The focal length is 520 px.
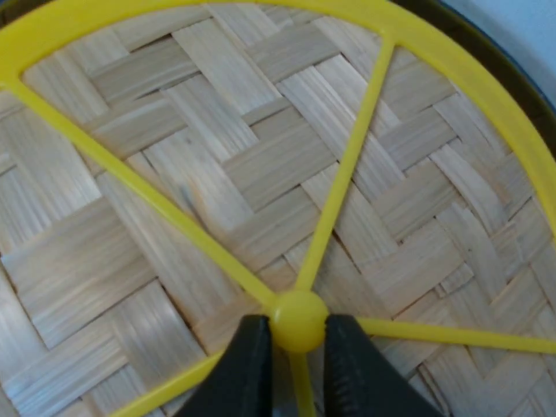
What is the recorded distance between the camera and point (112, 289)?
0.118 m

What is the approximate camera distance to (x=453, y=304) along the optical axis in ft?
0.436

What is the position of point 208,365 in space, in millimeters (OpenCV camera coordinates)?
(-15, 34, 113)

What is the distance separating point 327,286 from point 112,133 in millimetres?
66

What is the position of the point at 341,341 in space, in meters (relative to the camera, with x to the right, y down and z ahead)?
(0.012, 0.026, 0.100)

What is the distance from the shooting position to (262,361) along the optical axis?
94 mm

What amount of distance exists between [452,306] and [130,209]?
0.273 ft

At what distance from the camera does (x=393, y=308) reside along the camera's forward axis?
0.421 ft

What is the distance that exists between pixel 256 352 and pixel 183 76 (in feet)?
0.272

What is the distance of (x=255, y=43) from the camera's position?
0.156 meters

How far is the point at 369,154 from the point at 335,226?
0.025 metres

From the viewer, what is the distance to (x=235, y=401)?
80 millimetres

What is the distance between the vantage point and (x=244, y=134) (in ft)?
0.460

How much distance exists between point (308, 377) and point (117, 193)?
63 millimetres

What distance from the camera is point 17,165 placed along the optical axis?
12.7cm

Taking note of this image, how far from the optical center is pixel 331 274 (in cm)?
12.9

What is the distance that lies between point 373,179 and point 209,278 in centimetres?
5.3

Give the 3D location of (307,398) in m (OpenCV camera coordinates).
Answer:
(0.007, 0.042, 0.116)
